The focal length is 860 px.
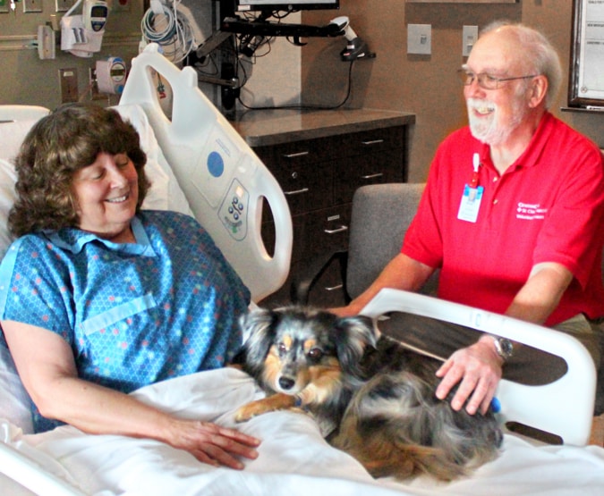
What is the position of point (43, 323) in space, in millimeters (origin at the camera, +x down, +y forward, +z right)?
(153, 1751, -525)

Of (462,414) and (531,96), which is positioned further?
(531,96)

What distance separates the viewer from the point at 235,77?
4.10 metres

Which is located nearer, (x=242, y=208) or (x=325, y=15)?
(x=242, y=208)

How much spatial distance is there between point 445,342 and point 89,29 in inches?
79.7

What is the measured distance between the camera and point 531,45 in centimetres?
221

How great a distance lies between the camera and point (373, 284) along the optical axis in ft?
7.84

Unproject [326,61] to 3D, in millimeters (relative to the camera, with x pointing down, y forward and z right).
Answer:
(-944, 4355, 122)

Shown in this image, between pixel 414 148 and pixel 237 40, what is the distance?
3.25 ft

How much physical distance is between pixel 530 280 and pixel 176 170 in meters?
1.11

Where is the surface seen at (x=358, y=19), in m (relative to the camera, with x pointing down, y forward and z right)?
(-1.11, 4.18, 0.27)

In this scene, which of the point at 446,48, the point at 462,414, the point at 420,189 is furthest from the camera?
the point at 446,48

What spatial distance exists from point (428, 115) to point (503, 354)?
8.06ft

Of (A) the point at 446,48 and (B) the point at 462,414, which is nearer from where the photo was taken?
(B) the point at 462,414

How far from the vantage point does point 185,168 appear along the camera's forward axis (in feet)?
8.44

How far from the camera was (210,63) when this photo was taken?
4.06 m

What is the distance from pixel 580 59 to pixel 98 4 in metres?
1.91

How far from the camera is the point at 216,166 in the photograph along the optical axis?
8.20ft

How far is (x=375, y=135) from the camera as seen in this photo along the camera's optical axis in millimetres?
3984

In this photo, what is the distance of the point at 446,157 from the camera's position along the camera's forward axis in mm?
2395

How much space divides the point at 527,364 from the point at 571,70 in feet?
5.89

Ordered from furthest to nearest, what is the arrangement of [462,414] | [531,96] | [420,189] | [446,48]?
[446,48] → [420,189] → [531,96] → [462,414]

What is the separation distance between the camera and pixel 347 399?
5.56 feet
